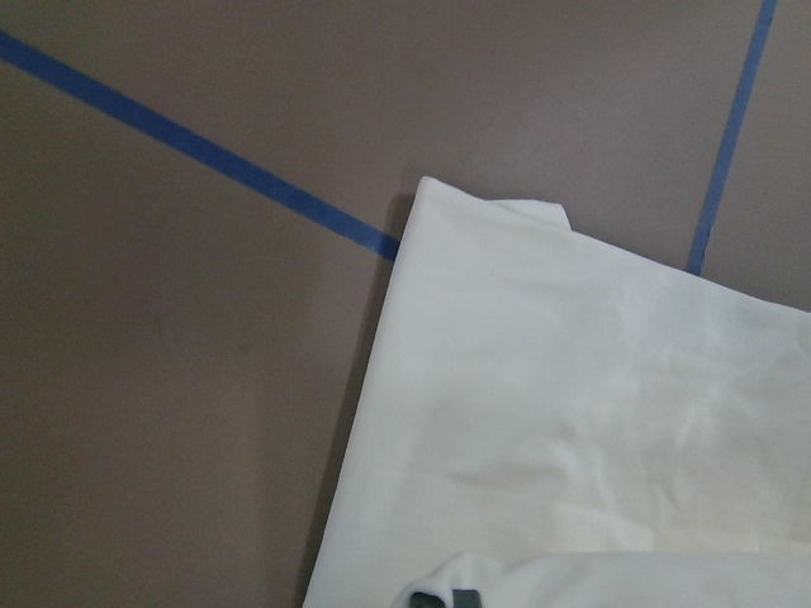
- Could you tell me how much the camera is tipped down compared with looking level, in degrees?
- About 71 deg.
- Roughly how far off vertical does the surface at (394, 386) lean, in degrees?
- About 86 deg.
